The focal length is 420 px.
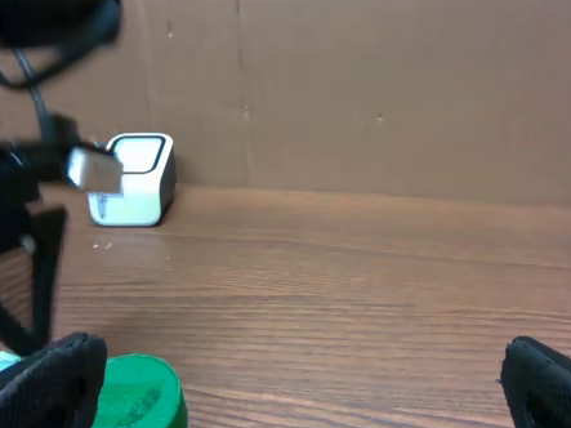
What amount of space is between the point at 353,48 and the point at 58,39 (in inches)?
15.94

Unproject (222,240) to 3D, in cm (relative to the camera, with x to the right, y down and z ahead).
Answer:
(-7.5, 3.2, 51.0)

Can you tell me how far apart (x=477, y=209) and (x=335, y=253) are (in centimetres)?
23.8

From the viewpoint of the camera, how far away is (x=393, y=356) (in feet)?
1.108

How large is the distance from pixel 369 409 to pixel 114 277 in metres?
0.290

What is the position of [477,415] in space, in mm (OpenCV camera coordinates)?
(135, 141, 287)

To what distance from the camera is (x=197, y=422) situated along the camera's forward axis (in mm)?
291

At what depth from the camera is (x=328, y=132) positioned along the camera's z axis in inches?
23.38

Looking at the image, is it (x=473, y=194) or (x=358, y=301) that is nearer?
(x=358, y=301)

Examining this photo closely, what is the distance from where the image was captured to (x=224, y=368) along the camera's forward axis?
334 millimetres

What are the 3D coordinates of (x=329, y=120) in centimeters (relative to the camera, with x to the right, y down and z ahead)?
(6.3, -13.2, 58.7)

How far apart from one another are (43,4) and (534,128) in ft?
1.842

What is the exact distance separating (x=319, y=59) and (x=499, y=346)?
40.3 centimetres

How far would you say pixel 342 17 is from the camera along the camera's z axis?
0.524 meters

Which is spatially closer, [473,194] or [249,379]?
[249,379]

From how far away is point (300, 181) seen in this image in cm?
63.6

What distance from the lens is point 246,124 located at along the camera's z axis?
611mm

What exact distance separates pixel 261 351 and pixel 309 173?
33.4cm

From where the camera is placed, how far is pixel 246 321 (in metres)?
0.381

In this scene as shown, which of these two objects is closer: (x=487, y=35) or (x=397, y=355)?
(x=397, y=355)

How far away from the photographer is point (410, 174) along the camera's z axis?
23.61 inches

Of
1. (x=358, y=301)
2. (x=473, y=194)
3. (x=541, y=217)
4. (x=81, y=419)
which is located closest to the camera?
(x=81, y=419)

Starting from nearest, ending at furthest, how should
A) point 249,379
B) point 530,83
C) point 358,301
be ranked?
point 249,379
point 358,301
point 530,83
